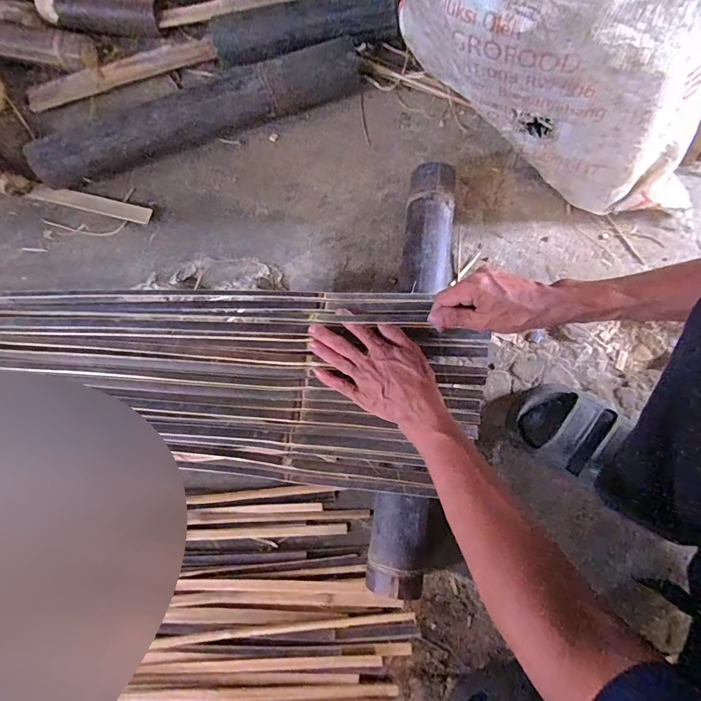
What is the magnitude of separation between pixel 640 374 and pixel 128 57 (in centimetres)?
95.2

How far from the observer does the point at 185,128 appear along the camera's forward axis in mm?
649

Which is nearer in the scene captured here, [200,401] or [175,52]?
[200,401]

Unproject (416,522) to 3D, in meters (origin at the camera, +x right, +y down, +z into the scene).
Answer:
(0.074, 0.195, 0.465)

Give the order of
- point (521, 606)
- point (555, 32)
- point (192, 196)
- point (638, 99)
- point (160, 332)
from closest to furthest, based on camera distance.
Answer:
point (521, 606) → point (555, 32) → point (638, 99) → point (160, 332) → point (192, 196)

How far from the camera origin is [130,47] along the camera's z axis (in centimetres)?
71.5

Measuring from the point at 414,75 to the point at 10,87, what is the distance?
0.69 meters

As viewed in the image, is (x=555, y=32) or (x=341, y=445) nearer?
(x=555, y=32)

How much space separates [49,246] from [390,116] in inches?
22.85

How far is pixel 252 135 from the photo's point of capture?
67.3 centimetres

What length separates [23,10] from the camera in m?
0.70

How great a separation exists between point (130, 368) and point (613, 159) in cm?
67.6

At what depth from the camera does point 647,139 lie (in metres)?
0.48

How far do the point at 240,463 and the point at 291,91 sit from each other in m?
0.57

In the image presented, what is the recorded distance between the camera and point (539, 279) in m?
0.60

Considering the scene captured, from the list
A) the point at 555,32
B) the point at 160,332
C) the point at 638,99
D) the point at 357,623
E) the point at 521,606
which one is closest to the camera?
the point at 521,606

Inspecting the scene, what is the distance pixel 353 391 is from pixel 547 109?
39.3cm

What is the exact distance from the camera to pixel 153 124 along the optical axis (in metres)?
0.63

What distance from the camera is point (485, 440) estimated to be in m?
0.54

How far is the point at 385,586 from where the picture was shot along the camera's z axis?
0.46m

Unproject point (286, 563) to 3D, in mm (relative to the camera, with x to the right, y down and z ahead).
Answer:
(-80, 265, 511)

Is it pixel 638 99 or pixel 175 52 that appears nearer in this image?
pixel 638 99

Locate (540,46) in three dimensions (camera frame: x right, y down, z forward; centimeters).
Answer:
(17.9, -28.6, 38.7)
